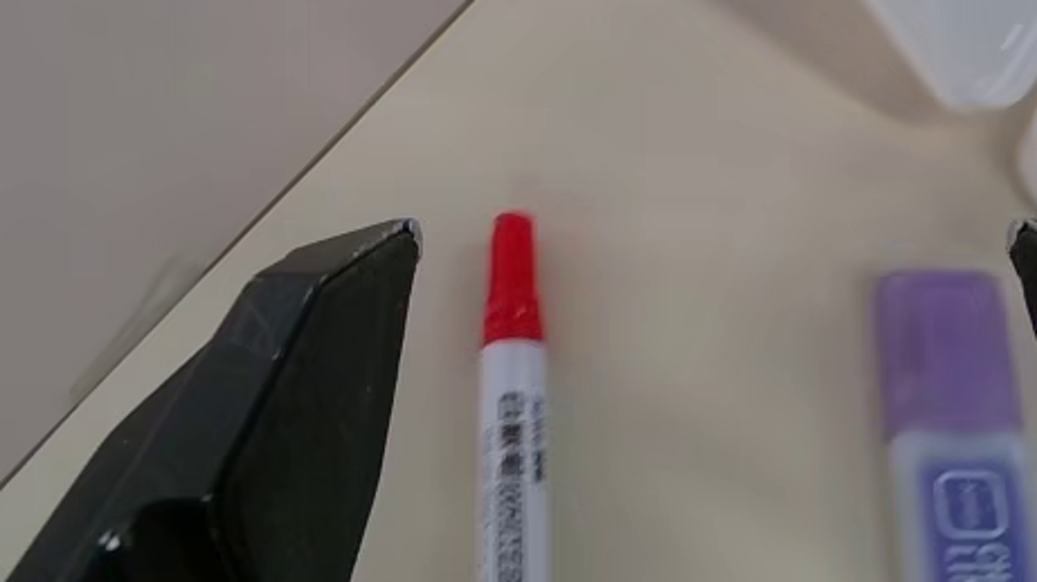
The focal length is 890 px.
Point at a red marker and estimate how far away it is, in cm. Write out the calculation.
Position in the image: (511, 484)
Opposite edges: (482, 459), (545, 459)
Apparent span = 545 − 482 = 63 px
Physical span ≈ 1.2 cm
Distance from the camera = focal length × physical span ÷ apparent span = 890 × 1.2 ÷ 63 = 17.0 cm
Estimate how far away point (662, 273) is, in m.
0.201
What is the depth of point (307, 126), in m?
0.231
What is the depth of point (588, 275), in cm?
20.2
